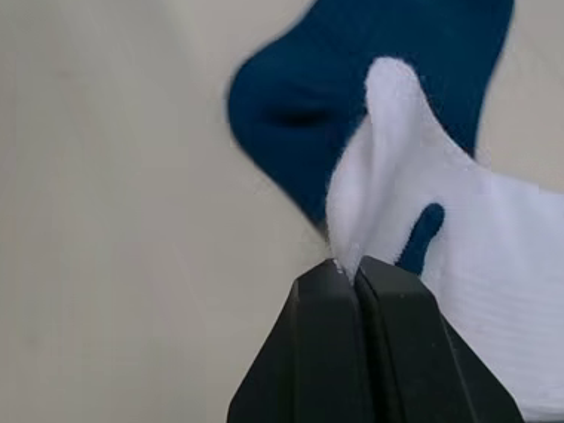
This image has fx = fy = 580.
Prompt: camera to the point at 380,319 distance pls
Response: 72 mm

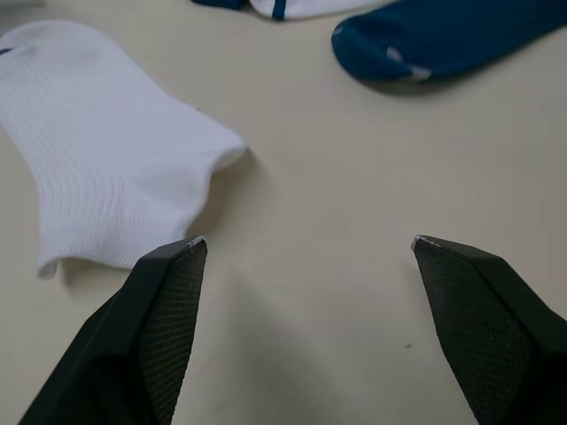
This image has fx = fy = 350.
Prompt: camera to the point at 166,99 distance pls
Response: 188 mm

